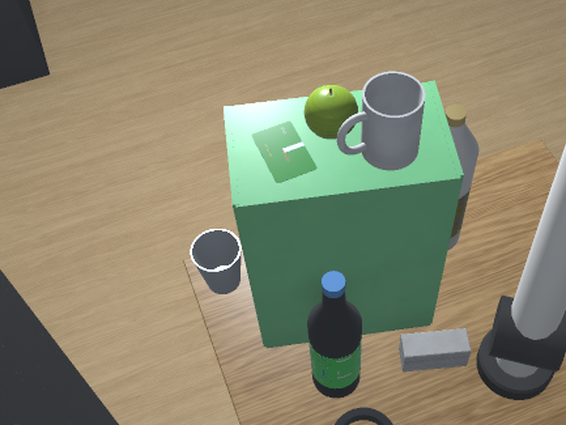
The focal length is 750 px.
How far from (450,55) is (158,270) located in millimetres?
1255

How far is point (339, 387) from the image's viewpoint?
1.118 metres

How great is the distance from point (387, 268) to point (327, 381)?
199 mm

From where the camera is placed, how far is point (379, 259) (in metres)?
1.023

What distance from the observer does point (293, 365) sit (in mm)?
1191

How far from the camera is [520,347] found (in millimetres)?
1029

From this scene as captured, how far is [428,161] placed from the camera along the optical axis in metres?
0.908

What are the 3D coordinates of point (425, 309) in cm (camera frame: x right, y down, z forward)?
(22.4, 15.3, 116.3)

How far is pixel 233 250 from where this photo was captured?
49.54 inches

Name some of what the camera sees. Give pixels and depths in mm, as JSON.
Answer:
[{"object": "block", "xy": [434, 349], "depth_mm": 1127}, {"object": "mug", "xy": [387, 132], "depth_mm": 849}]

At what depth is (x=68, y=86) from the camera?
2.640 metres

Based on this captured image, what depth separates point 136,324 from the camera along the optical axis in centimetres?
208.9

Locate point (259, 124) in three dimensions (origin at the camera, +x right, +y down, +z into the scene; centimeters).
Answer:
(-3.0, -11.1, 96.0)
